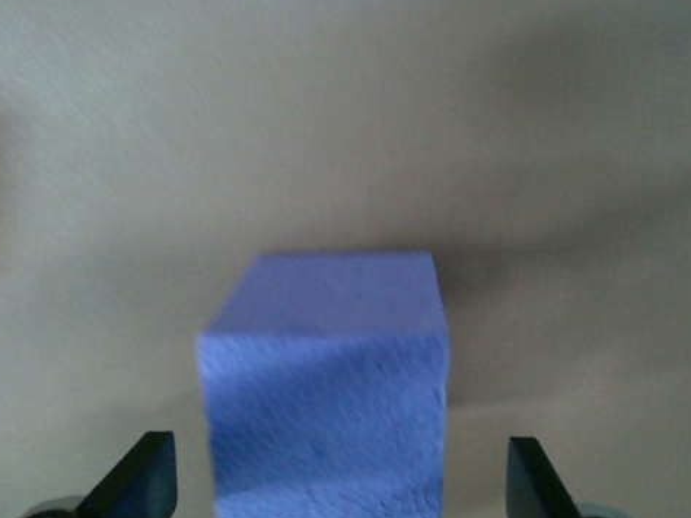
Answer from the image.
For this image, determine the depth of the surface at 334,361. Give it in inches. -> about 5.1 inches
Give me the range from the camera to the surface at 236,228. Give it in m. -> about 0.184 metres
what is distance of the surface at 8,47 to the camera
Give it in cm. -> about 17.1 centimetres
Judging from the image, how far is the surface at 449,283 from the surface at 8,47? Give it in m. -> about 0.152 metres
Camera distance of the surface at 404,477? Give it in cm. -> about 13.7 centimetres
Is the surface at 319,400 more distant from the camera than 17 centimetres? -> no
